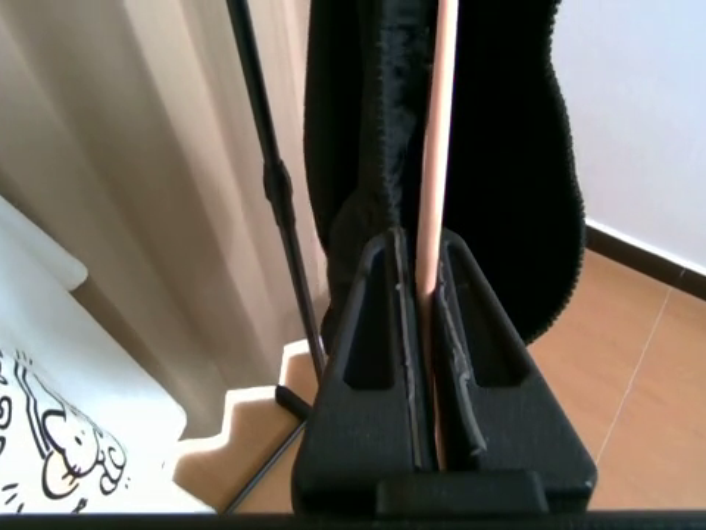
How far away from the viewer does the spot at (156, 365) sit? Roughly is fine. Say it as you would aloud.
Ninety-one centimetres
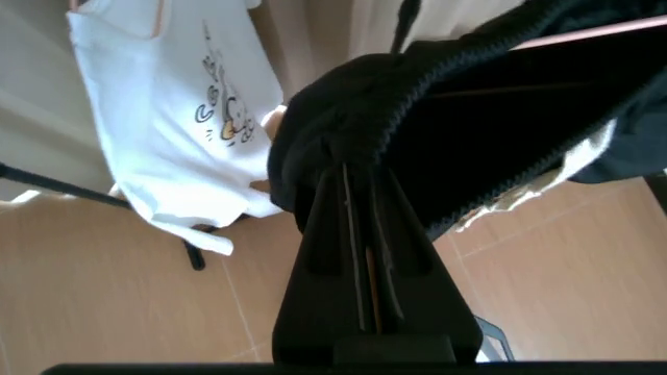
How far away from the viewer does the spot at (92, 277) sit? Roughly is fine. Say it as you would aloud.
One hundred twenty-six centimetres
